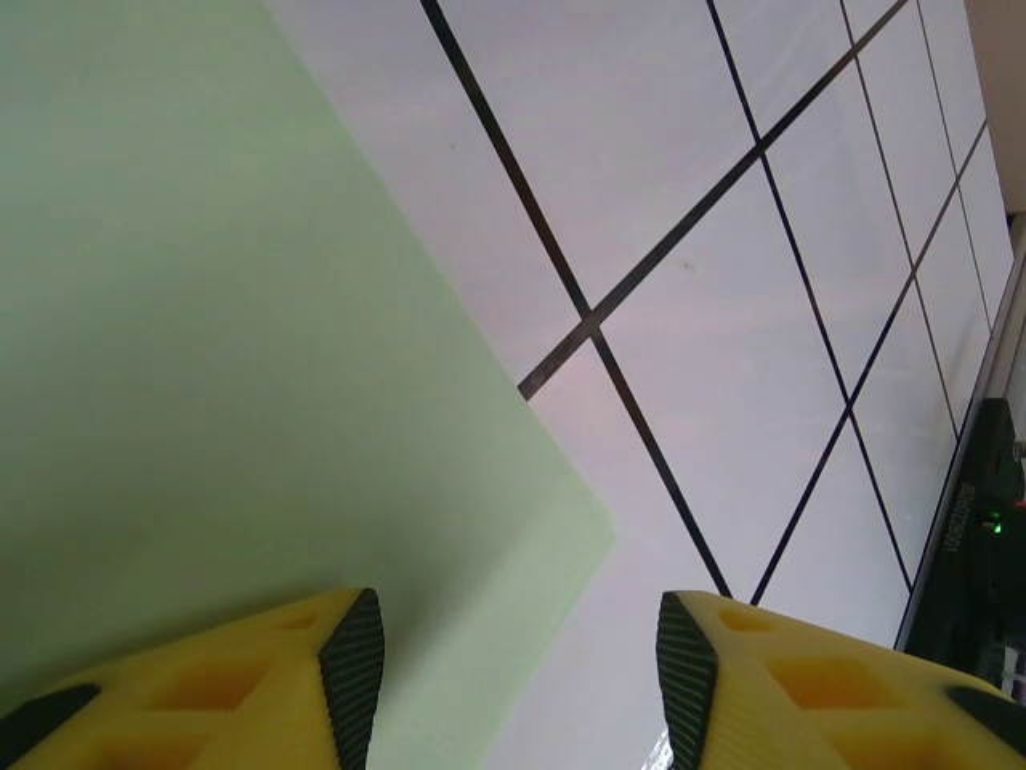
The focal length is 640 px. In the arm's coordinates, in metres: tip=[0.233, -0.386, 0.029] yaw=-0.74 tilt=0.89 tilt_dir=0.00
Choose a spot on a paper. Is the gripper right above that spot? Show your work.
Paper: pixel (209, 352)
Going straight down, the gripper lands at: (435, 594)
Offset right in the picture ~ -0.039 m
Offset up in the picture ~ 0.039 m
Picture right, in the arm's axes = (cos(yaw), sin(yaw)) = (cos(-0.74), sin(-0.74)) = (0.738, -0.674)
Picture up, in the arm's axes = (-sin(yaw), cos(yaw)) = (0.674, 0.738)
Move = offset right * picture right + offset up * picture up = -0.039 * (0.738, -0.674) + 0.039 * (0.674, 0.738) = (-0.002, 0.055) m
Goal = tip + move = (0.233, -0.386) + (-0.002, 0.055) = (0.231, -0.331) m
Length of the move = sqrt((-0.002)**2 + 0.055**2) = 0.055 m
Lined up (within 0.02 m)? 0.055 >= 0.02, so no
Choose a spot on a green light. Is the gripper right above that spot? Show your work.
Green light: pixel (997, 528)
Going straight down, the gripper lands at: (435, 594)
Offset right in the picture ~ 0.303 m
Offset up in the picture ~ -0.013 m, ignoring height (the point only appears above the landing spot because of the viewpoint)
Picture right, in the arm's axes = (cos(yaw), sin(yaw)) = (cos(-0.74), sin(-0.74)) = (0.738, -0.674)
Picture up, in the arm's axes = (-sin(yaw), cos(yaw)) = (0.674, 0.738)
Move = offset right * picture right + offset up * picture up = 0.303 * (0.738, -0.674) + (-0.013) * (0.674, 0.738) = (0.215, -0.214) m
Goal = tip + move = (0.233, -0.386) + (0.215, -0.214) = (0.448, -0.600) m
Length of the move = sqrt(0.215**2 + (-0.214)**2) = 0.303 m
Lined up (within 0.02 m)? 0.303 >= 0.02, so no
